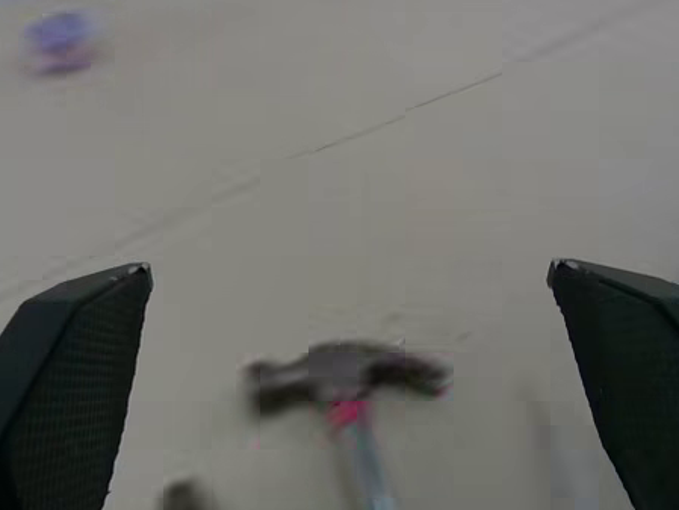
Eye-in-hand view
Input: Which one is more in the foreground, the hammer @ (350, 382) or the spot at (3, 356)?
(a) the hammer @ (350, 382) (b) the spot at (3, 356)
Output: (b) the spot at (3, 356)
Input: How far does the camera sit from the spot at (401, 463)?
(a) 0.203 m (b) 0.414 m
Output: (a) 0.203 m
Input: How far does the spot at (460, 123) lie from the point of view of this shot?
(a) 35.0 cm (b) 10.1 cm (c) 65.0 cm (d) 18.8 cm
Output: (a) 35.0 cm
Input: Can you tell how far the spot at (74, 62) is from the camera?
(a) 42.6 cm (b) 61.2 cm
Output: (a) 42.6 cm
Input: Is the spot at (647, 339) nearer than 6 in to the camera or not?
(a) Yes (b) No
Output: (a) Yes
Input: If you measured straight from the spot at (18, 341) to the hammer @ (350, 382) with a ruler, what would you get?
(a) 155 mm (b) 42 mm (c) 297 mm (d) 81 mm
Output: (a) 155 mm
